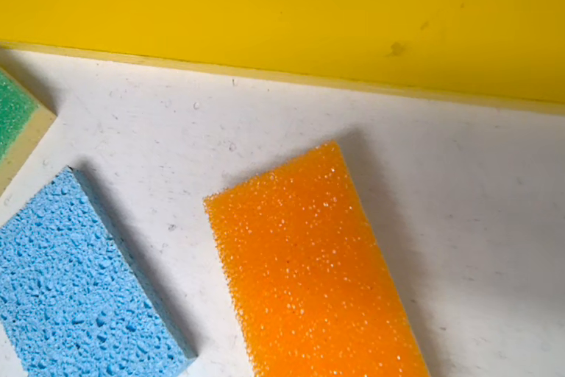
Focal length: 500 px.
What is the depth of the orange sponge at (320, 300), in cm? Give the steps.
Physical size ≈ 6.8 cm
Endpoints: (241, 330), (389, 276)
Apparent size = √((389 - 241)² + (330 - 276)²) = 158 px
Depth = focal length · physical size / apparent size = 500 · 6.8 / 158 = 21.5 cm
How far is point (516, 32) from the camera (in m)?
0.219
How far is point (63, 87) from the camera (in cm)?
29.7
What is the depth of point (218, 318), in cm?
24.4
